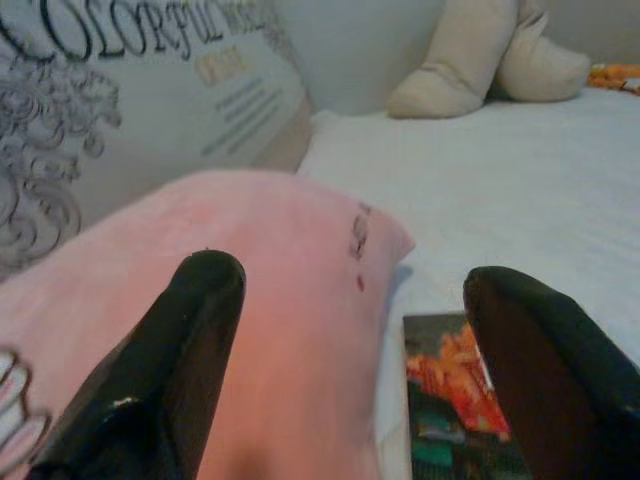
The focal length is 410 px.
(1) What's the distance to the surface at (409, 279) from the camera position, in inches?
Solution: 16 inches
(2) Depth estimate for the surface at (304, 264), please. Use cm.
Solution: 24 centimetres
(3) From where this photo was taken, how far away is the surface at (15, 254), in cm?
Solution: 27 centimetres
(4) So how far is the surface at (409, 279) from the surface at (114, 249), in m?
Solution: 0.28 metres
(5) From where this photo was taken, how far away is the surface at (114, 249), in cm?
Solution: 23 centimetres
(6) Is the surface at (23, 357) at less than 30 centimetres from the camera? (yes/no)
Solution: Yes
